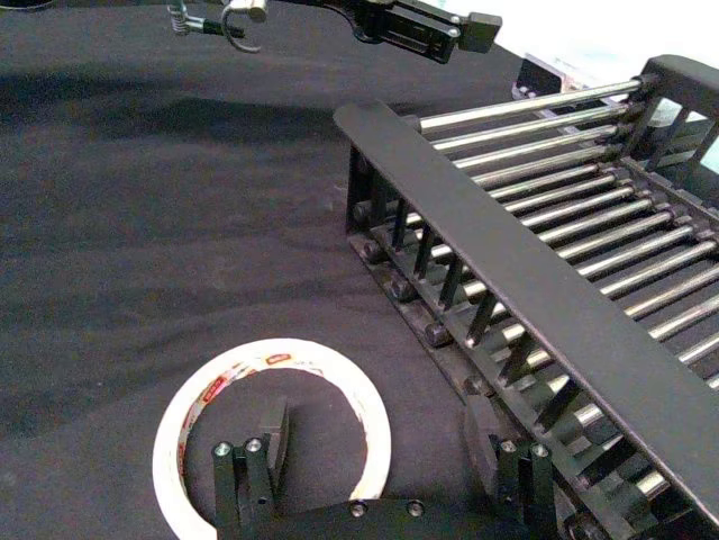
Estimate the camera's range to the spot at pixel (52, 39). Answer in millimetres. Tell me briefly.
488 millimetres from the camera.
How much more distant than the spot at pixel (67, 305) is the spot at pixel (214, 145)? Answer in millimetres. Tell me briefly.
121 millimetres behind.
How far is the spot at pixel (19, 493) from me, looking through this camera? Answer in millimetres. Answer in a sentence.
The camera is 163 millimetres from the spot at pixel (19, 493).
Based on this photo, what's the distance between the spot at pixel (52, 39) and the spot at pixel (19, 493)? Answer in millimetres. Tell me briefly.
About 521 millimetres, straight-line.
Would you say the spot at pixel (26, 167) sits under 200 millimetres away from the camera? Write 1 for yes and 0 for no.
0
